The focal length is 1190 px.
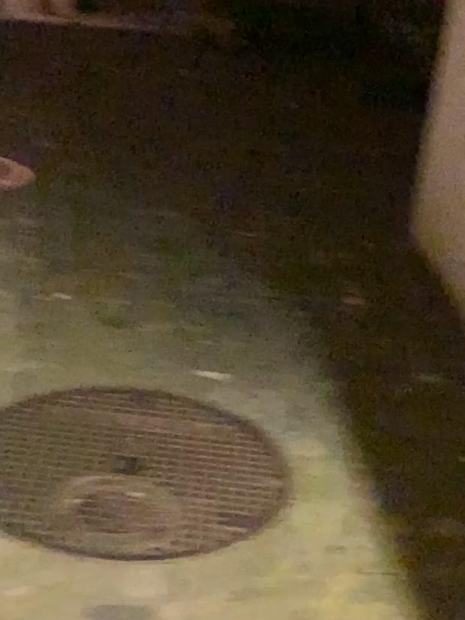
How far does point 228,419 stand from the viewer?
9.07ft

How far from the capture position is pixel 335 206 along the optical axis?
4.59 metres

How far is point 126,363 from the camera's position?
9.80 ft

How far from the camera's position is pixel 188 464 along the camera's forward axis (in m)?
2.55

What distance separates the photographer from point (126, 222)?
4.07 meters

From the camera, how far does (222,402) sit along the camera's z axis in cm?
284

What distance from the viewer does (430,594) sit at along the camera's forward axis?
7.16 feet

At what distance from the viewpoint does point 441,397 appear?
298 cm
